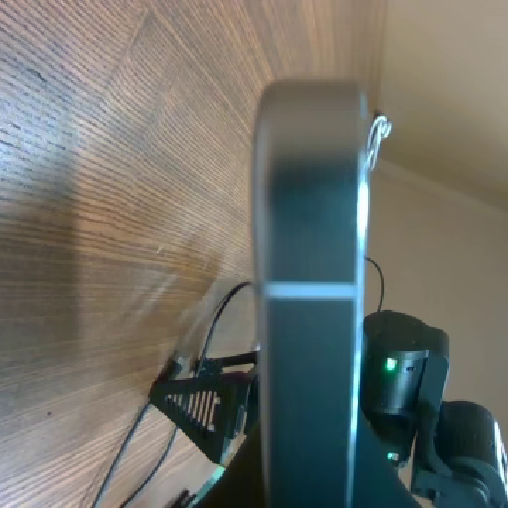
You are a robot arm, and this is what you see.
hand-frame displacement to the phone near (313, 282) - Right by 0.1 cm, up by 4.6 cm, back by 2.5 cm
